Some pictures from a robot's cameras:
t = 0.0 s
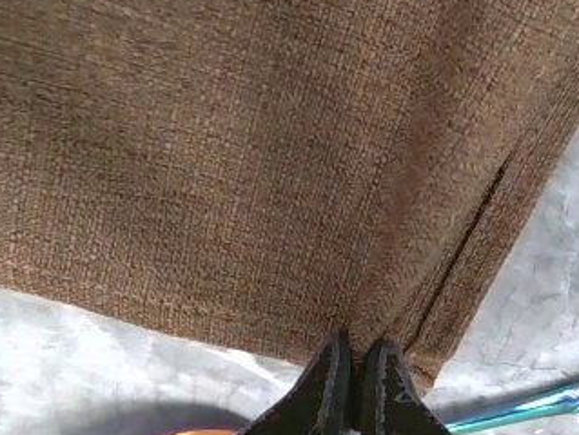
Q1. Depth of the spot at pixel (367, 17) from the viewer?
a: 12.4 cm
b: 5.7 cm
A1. a

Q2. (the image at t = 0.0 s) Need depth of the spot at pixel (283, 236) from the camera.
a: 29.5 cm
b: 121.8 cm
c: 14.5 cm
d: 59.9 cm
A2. c

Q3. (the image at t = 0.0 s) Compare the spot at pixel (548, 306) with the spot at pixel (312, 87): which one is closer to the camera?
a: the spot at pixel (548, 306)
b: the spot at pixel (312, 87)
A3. b

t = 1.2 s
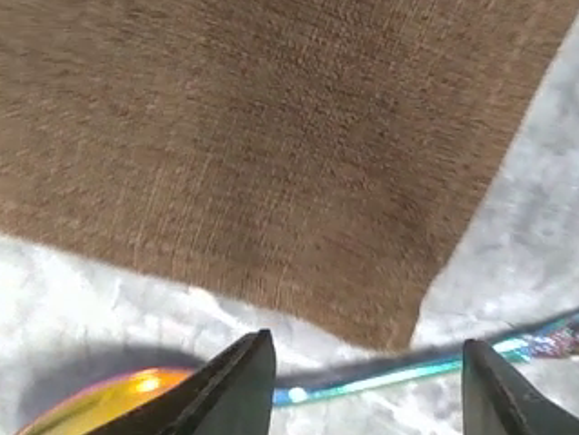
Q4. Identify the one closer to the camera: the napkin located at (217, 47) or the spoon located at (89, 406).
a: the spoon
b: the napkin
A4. b

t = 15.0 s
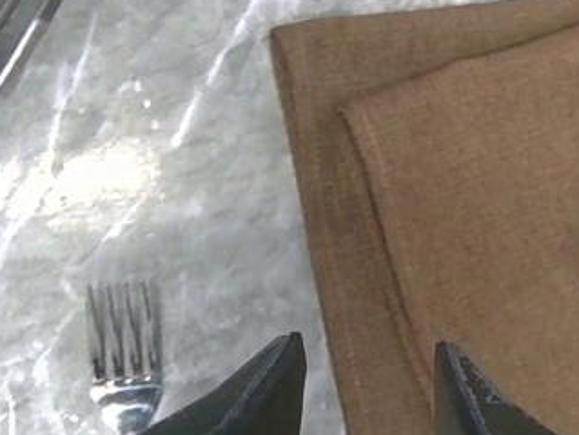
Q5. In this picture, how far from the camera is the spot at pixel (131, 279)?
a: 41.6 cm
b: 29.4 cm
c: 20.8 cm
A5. b

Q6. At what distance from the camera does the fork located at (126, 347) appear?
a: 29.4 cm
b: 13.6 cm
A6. a

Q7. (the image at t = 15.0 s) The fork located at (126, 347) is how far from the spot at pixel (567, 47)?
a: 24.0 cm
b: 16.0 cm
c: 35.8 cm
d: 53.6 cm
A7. a

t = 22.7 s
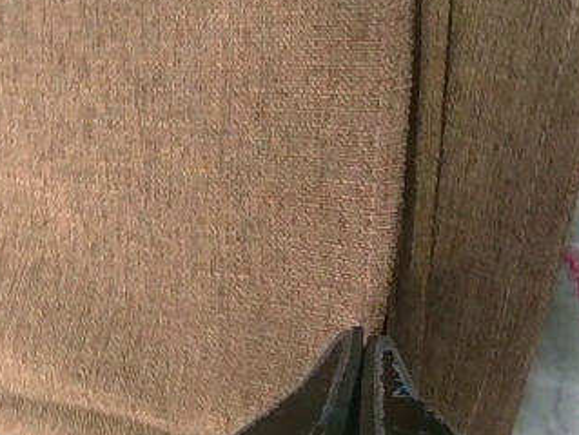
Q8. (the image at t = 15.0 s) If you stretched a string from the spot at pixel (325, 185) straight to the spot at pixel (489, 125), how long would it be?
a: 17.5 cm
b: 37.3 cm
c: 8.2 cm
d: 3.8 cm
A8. c

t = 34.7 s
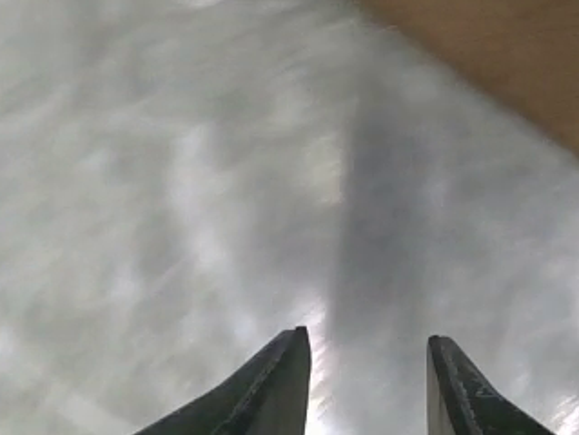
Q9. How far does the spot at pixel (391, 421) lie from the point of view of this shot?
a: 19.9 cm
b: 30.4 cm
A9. a

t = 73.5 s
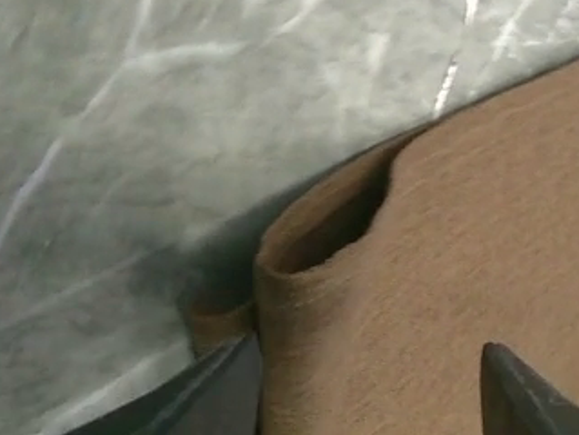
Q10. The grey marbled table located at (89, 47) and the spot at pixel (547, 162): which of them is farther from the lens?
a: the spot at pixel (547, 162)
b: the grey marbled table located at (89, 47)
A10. a

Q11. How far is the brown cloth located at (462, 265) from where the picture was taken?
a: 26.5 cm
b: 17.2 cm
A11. a

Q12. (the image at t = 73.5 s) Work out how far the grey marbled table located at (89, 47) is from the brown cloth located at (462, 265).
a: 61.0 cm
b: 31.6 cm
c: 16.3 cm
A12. c

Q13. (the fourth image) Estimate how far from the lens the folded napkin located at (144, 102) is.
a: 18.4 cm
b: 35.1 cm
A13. a

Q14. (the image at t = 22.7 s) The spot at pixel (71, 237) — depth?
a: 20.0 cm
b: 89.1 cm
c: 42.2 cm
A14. a

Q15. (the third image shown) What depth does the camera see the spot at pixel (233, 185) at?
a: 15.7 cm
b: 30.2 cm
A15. b

